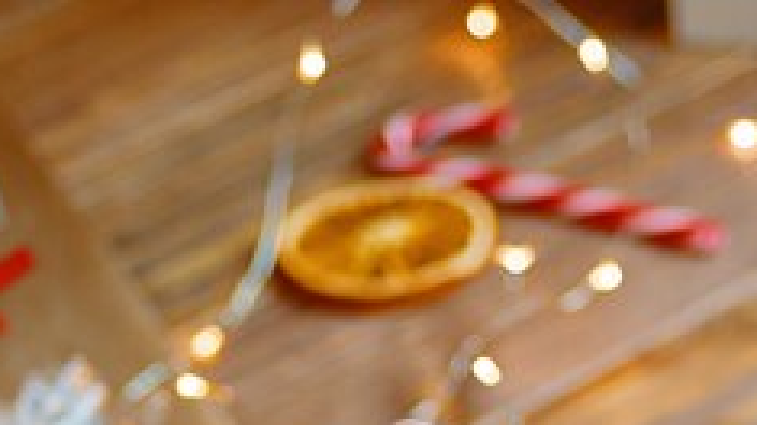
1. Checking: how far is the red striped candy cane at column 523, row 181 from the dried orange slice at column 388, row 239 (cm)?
4.6 cm
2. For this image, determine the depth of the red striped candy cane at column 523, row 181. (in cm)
98.0 cm
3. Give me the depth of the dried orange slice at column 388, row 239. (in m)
0.975 m
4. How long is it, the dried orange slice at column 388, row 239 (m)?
0.067 m
